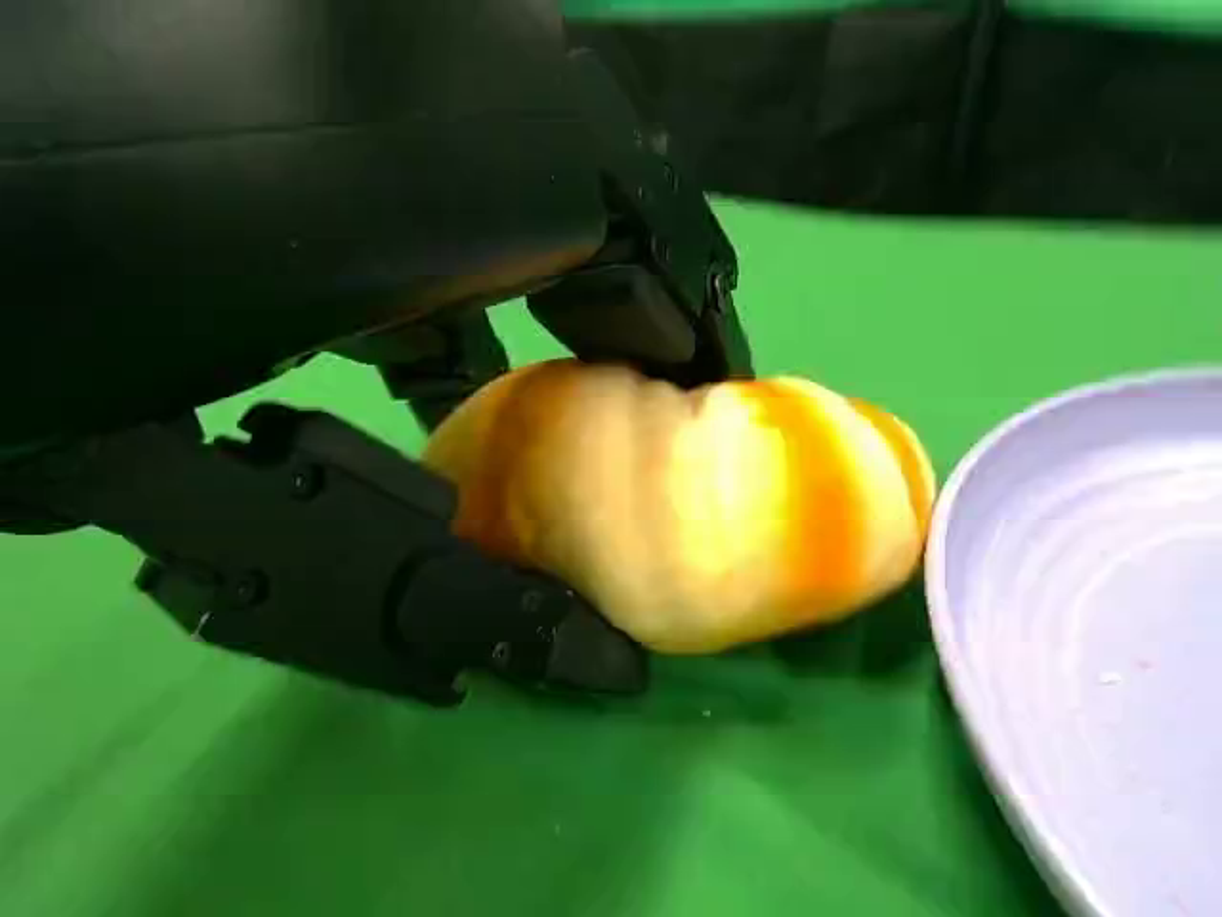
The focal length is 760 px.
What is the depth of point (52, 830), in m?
0.12
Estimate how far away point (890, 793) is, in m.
0.12
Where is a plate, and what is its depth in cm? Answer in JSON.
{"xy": [1098, 652], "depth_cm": 13.6}
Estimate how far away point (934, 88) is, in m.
0.66
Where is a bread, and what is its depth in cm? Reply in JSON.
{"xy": [697, 501], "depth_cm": 11.9}
